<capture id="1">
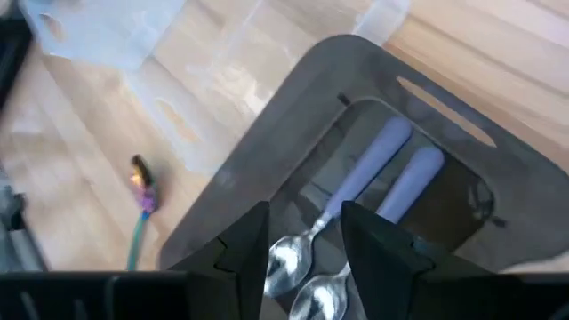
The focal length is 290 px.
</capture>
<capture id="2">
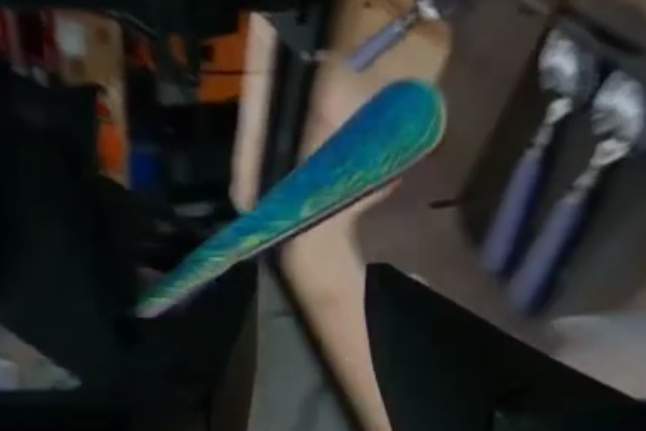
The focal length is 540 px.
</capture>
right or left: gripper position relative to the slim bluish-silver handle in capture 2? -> left
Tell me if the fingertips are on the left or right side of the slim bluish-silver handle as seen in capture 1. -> left
